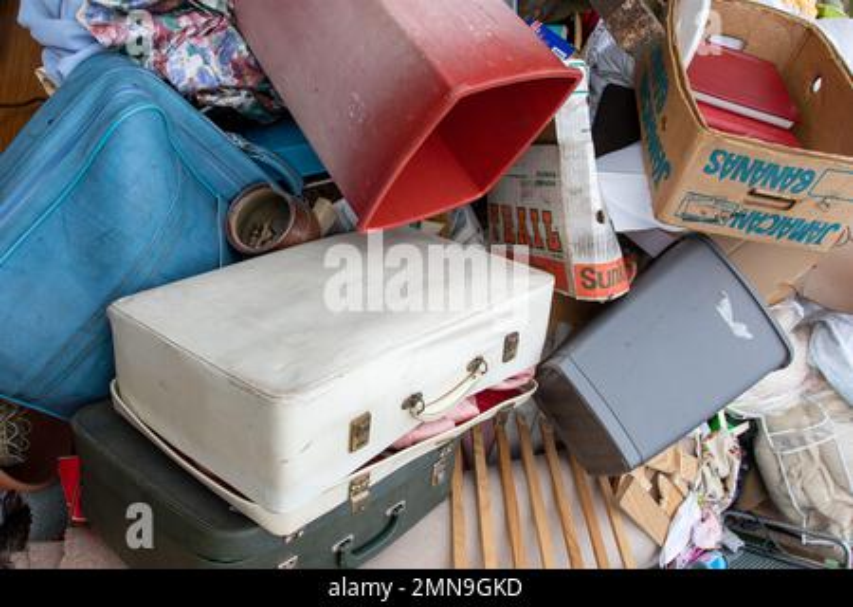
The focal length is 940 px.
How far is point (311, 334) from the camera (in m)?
1.205
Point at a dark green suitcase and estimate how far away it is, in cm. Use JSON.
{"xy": [226, 528], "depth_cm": 117.5}
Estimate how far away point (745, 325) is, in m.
1.545
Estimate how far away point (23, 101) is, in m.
2.040
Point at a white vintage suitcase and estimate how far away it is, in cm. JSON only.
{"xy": [319, 363], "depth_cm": 114.2}
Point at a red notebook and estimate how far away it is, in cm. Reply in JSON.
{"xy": [742, 86], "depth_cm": 155.9}
